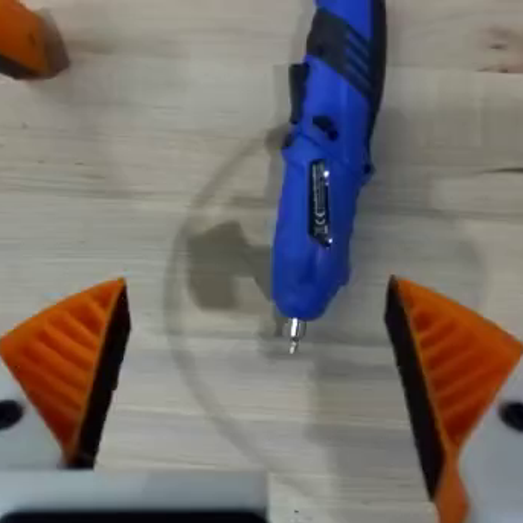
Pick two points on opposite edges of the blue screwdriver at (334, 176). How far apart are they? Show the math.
Physical size ≈ 4.8 cm
Edge pixels: (286, 172), (368, 179)
Size in pixels = √((368 - 286)² + (179 - 172)²) = 82 px
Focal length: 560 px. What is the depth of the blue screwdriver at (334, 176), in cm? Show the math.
Depth = focal length · physical size / size in pixels = 560 · 4.8 / 82 = 32.8 cm
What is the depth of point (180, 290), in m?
0.372
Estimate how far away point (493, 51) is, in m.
0.342
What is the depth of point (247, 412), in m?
0.384
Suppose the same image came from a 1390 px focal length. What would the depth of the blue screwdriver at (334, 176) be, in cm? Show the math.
Depth = focal length · physical size / size in pixels = 1390 · 4.8 / 82 = 81.4 cm
